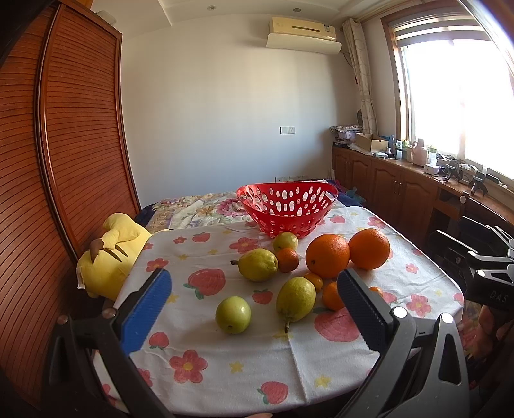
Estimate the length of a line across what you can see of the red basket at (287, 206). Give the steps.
Physical size ≈ 18.5 cm
Edge pixels: (247, 212), (330, 208)
Apparent size = √((330 − 247)² + (212 − 208)²) = 83 px
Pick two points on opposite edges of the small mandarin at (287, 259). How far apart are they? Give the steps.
Physical size ≈ 4.6 cm
Edge pixels: (286, 248), (290, 272)
Apparent size = √((290 − 286)² + (272 − 248)²) = 24 px
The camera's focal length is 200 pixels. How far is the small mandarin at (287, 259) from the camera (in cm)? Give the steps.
Depth = focal length × physical size ÷ apparent size = 200 × 4.6 ÷ 24 = 38.3 cm
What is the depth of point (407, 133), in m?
1.466
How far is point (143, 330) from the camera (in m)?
0.068
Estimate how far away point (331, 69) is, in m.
1.824
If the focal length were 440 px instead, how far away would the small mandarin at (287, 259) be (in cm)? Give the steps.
Depth = focal length × physical size ÷ apparent size = 440 × 4.6 ÷ 24 = 84.3 cm
